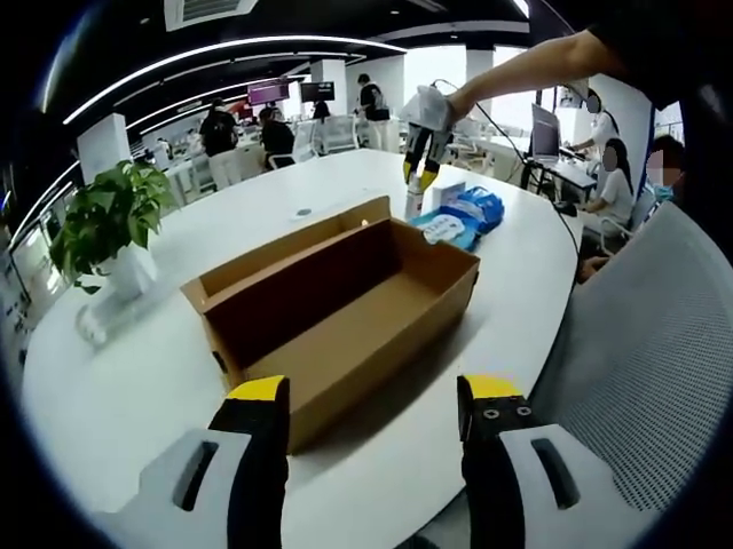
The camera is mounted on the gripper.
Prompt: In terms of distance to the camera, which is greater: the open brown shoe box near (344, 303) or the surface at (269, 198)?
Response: The surface at (269, 198)

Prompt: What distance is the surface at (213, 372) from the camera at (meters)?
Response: 0.247 m

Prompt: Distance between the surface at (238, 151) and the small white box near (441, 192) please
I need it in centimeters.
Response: 279.3 cm

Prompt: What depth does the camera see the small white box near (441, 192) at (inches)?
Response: 21.0 in

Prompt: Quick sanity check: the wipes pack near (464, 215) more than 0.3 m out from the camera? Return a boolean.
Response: True

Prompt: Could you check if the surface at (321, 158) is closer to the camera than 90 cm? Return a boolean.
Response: False

